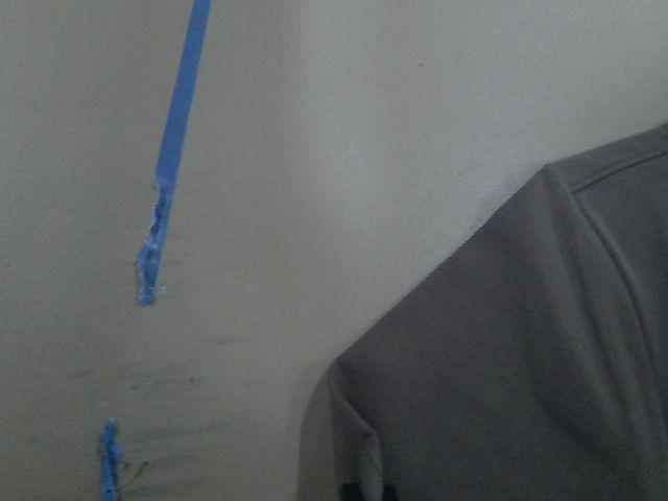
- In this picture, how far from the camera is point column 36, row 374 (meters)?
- Depth: 0.178 meters.
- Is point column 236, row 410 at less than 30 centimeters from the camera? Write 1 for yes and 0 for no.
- 1
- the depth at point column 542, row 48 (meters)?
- Close to 0.278 meters.
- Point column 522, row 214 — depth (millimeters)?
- Close to 227 millimeters.
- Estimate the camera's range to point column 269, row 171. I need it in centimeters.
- Roughly 22.5 centimeters.
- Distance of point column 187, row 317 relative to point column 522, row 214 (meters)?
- It's about 0.156 meters.
